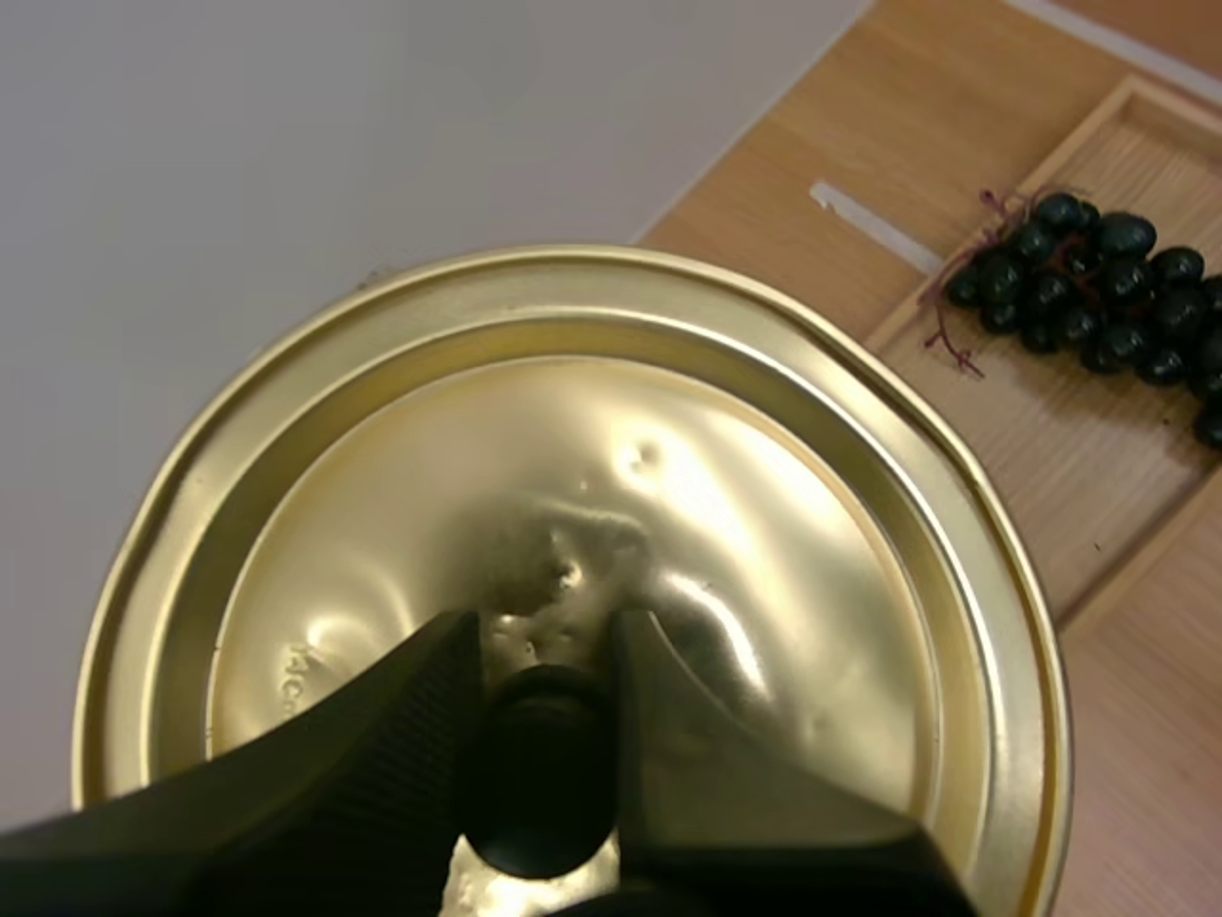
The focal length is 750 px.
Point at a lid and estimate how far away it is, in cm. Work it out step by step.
Position in the image: (537, 438)
Endpoints: (146, 501), (1045, 609)
Span in the image = sqrt((1045 - 146)**2 + (609 - 501)**2) = 905 px
Actual span ~ 15.6 cm
Depth = focal length * actual span / span in the image = 750 * 15.6 / 905 = 12.9 cm
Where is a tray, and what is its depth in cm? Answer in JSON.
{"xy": [1096, 463], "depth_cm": 34.5}
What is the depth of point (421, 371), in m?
0.138
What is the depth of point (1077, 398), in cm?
35.4
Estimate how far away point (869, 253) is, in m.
0.408
